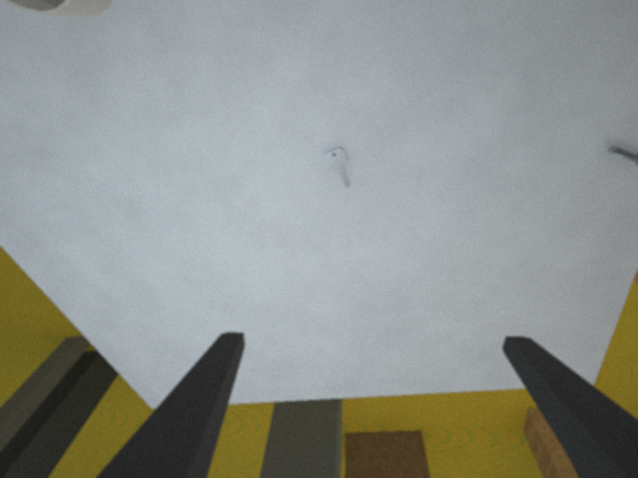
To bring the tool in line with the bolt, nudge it right.
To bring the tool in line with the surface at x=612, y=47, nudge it right.
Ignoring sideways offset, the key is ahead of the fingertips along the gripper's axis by 254 mm.
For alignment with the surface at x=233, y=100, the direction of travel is left.
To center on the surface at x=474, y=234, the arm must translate right.
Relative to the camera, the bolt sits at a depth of 289 mm.
